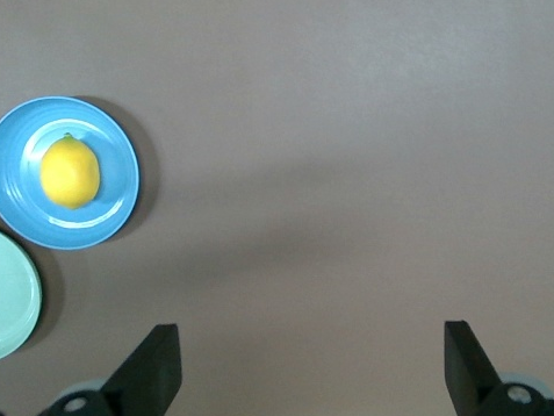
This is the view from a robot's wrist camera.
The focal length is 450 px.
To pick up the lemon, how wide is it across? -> ~0.08 m
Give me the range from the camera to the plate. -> ~0.58 m
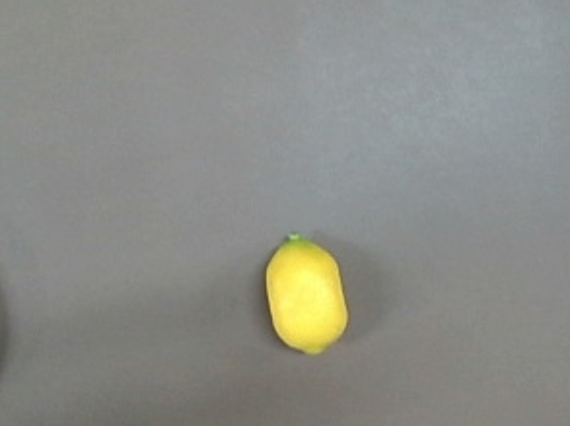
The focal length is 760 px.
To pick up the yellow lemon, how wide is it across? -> ~0.06 m
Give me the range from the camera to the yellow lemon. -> ~0.56 m
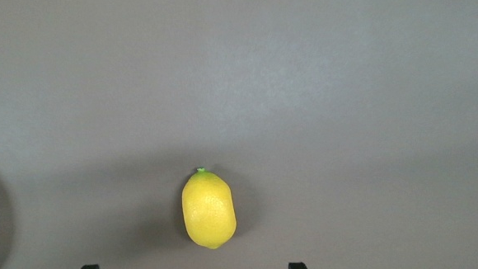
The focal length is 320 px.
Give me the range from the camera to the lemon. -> ~0.34 m
